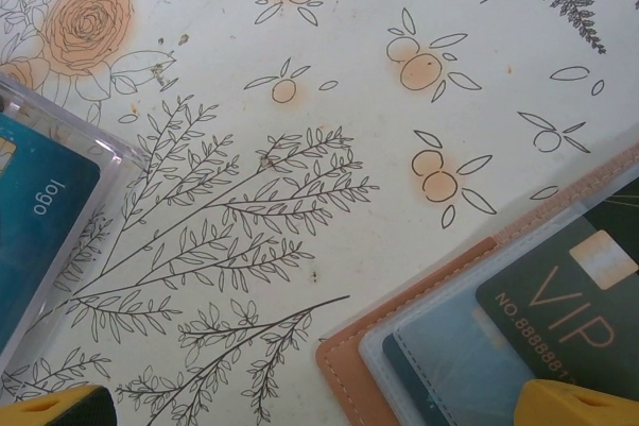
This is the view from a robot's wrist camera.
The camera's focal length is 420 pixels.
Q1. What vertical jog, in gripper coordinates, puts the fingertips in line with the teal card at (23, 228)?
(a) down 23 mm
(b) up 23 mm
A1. (b) up 23 mm

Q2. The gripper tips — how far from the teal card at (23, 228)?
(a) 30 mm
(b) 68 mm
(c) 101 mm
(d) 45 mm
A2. (c) 101 mm

